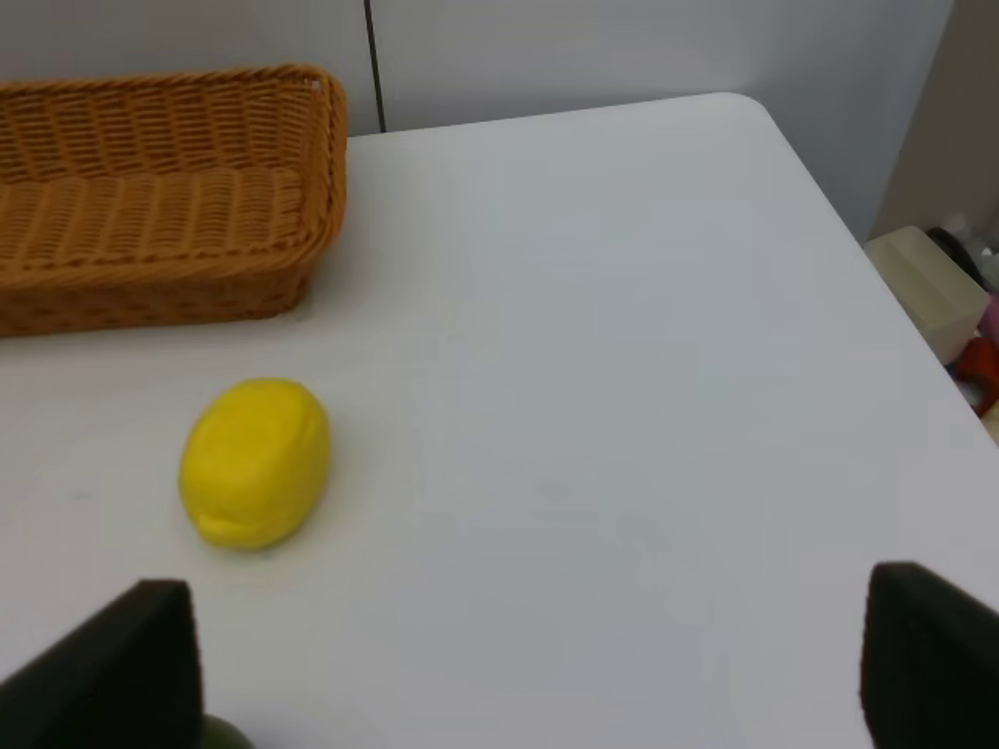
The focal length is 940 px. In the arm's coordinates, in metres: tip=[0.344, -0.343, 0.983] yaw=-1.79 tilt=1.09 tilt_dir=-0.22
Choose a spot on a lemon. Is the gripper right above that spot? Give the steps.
Lemon: at (255, 462)
Going straight down, the gripper lands: below the image
Gap right in the image ≈ -0.108 m
Gap up in the image ≈ 0.181 m
Image right, in the arm's axes = (cos(yaw), sin(yaw)) = (cos(-1.79), sin(-1.79)) = (-0.217, -0.976)
Image up, in the arm's axes = (-sin(yaw), cos(yaw)) = (0.976, -0.217)
Move = gap right * image right + gap up * image up = -0.108 * (-0.217, -0.976) + 0.181 * (0.976, -0.217) = (0.200, 0.066) m
New position = tip + move = (0.344, -0.343) + (0.200, 0.066) = (0.544, -0.277) m
Length of the move = sqrt(0.200^2 + 0.066^2) = 0.211 m
Lined up (within 0.02 m)? 0.211 >= 0.02, so no
